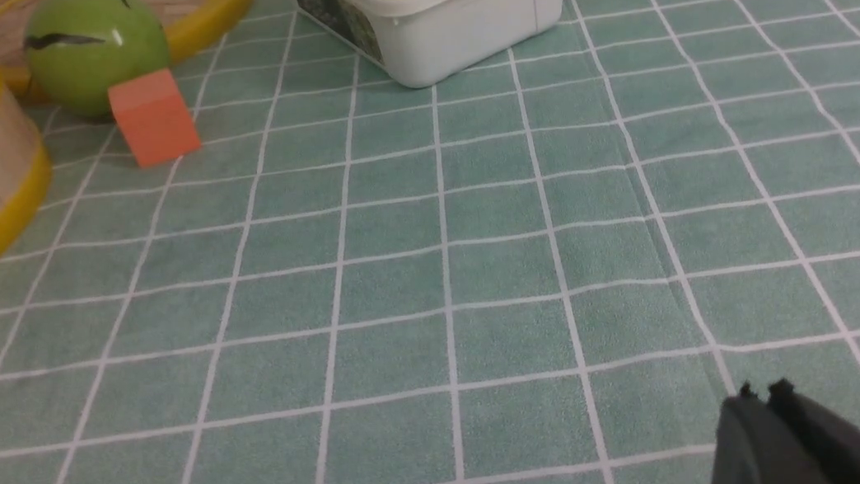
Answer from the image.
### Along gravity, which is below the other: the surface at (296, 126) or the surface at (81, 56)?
surface at (296, 126)

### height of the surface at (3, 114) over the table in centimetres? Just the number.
4.5

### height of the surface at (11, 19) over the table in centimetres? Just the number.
2.5

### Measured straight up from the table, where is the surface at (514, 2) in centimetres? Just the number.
3.2

